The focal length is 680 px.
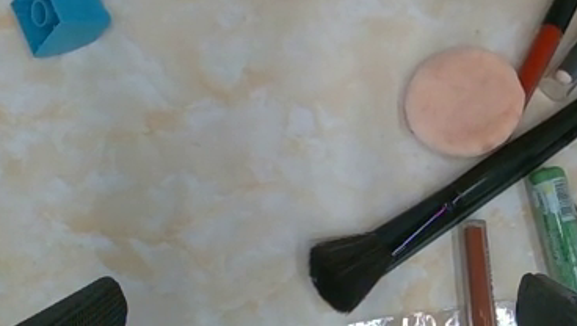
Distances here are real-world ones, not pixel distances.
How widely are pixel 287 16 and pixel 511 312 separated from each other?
0.193 m

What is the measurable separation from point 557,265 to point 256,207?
0.155 m

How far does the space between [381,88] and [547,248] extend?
0.119m

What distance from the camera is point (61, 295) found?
0.333m

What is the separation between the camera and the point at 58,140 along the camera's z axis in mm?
349

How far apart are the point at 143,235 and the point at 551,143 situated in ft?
0.695

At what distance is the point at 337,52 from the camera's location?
36.1cm

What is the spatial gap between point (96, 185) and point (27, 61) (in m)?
0.075

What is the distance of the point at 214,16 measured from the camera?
0.364m

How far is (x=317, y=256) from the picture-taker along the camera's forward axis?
12.86 inches

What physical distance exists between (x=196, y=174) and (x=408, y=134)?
111mm

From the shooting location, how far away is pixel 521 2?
369mm

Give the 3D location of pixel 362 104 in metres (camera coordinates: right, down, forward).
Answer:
(0.039, -0.030, 0.356)

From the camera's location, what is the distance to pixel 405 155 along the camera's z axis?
35.0 cm

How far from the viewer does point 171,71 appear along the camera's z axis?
0.358 metres

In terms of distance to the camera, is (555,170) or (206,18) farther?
(206,18)

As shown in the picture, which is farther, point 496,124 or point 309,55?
point 309,55

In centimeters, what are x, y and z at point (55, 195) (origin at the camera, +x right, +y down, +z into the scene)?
(-11.6, 1.6, 34.3)

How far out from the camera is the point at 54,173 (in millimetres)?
345

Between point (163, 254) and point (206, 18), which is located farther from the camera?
point (206, 18)

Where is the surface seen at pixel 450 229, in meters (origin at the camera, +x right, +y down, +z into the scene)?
(0.083, 0.034, 0.343)
